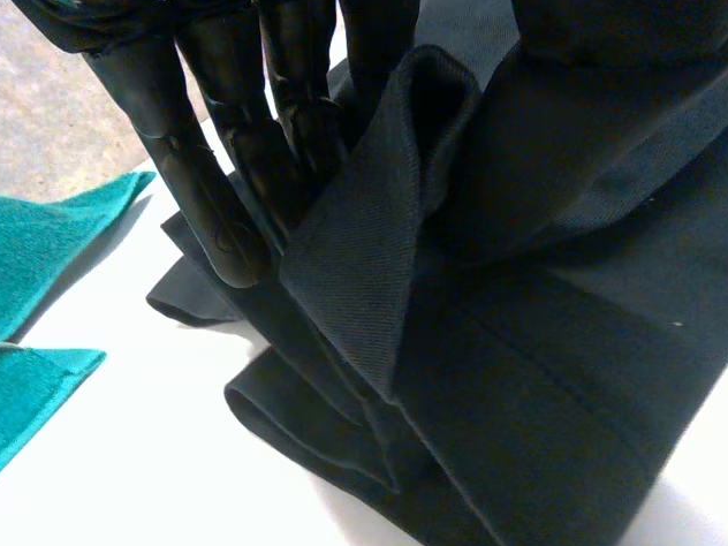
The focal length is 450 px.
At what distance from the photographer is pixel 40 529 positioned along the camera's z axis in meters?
0.17

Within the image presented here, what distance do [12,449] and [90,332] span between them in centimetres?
7.9

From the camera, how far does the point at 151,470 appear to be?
0.18 meters

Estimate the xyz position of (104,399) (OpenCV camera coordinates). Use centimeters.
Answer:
(-12.8, 6.2, 22.0)

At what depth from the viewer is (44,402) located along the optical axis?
23.1 cm

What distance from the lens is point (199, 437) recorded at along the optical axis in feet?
0.59

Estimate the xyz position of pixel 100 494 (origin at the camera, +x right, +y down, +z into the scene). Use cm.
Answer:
(-10.3, 8.7, 17.5)

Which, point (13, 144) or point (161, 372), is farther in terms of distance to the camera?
point (13, 144)

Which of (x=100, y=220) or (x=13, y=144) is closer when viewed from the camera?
(x=100, y=220)

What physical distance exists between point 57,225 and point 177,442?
253mm

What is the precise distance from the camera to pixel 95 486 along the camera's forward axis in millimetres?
179

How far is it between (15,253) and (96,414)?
0.587 feet

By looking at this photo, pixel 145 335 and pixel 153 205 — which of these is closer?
pixel 145 335

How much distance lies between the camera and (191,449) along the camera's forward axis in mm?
178

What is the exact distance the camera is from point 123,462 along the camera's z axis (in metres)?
0.18

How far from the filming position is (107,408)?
0.701 ft

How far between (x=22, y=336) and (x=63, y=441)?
15.4 cm

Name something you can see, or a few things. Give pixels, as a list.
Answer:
- garment [374,240]
